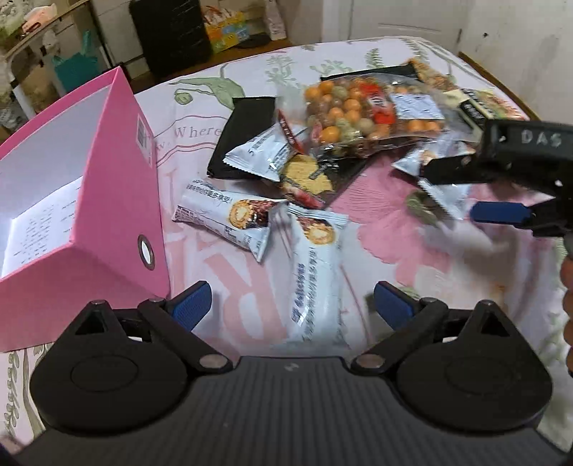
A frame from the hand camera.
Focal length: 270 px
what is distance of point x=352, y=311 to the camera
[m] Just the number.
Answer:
0.170
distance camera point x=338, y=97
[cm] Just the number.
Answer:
23.1
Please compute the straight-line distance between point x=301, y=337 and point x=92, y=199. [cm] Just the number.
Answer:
13.8
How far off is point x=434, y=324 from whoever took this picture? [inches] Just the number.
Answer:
2.9
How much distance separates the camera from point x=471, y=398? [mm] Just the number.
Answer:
39
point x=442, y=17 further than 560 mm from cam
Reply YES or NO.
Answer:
YES
